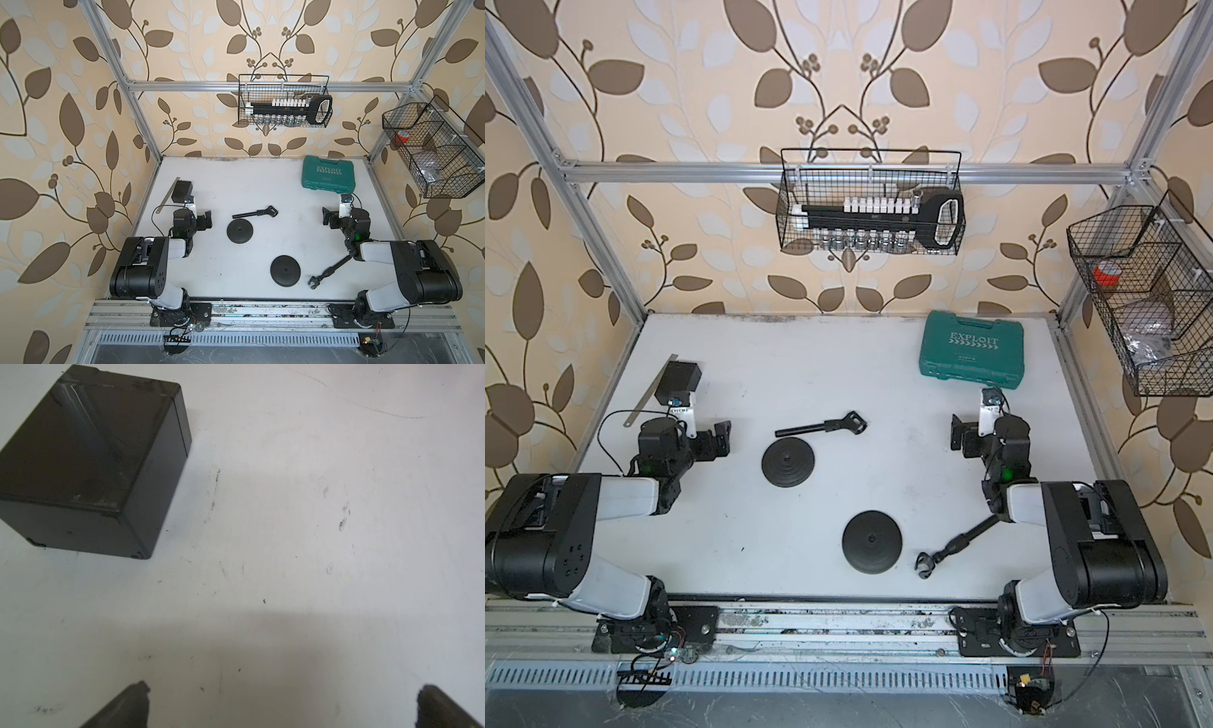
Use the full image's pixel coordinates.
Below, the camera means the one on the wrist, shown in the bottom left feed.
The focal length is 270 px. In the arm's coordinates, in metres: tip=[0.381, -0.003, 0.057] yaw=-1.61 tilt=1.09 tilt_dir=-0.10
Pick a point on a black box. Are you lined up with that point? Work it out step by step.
Black box: at (83, 461)
Where the gripper would land, going straight down: (272, 713)
Offset right in the image ≈ -0.105 m
Offset up in the image ≈ 0.101 m
Image right, in the arm's axes = (cos(yaw), sin(yaw)) = (cos(-1.61), sin(-1.61)) = (-0.039, -0.999)
Image up, in the arm's axes = (-sin(yaw), cos(yaw)) = (0.999, -0.039)
Move = offset right · image right + offset up · image up = -0.105 · (-0.039, -0.999) + 0.101 · (0.999, -0.039) = (0.105, 0.101) m
New position = tip + move = (0.381, -0.003) + (0.105, 0.101) = (0.486, 0.098) m
Length of the move = √(0.105² + 0.101²) = 0.146 m
Lined up (within 0.02 m)? 0.146 ≥ 0.02, so no
